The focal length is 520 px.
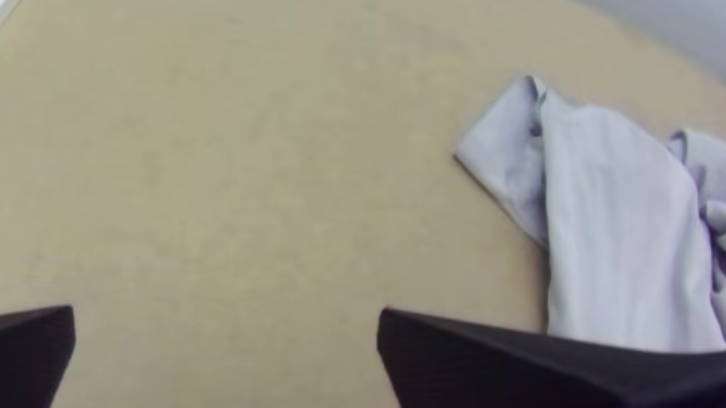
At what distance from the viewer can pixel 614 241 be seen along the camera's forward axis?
30.2 cm

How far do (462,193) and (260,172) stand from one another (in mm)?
127

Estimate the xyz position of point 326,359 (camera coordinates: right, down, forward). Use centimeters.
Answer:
(-1.6, 7.7, 24.7)

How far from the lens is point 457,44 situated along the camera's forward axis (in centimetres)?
40.0

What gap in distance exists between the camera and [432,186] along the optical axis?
31.9 cm

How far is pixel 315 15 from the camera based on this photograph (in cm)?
37.1

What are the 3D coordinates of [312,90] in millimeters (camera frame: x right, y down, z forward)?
(-31, -74, 330)

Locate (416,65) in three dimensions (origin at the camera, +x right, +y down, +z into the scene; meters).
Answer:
(0.042, -0.101, 0.371)

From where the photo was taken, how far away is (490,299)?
0.291 meters

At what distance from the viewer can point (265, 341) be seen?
9.54 inches

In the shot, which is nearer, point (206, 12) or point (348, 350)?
point (348, 350)

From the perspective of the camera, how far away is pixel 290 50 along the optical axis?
0.345m

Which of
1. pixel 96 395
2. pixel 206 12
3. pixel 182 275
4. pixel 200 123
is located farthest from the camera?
pixel 206 12

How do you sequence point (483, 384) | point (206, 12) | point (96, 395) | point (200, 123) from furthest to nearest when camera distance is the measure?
point (206, 12) > point (200, 123) > point (96, 395) > point (483, 384)

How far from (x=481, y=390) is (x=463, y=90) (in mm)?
321

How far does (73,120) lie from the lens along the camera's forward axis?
0.269 metres

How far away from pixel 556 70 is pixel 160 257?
359mm

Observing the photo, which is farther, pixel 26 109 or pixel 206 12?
pixel 206 12

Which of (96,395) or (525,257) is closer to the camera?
(96,395)

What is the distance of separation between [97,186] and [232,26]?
0.156 m

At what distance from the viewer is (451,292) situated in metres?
0.286

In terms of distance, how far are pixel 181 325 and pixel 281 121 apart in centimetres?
13.9

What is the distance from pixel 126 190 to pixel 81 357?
0.096 meters
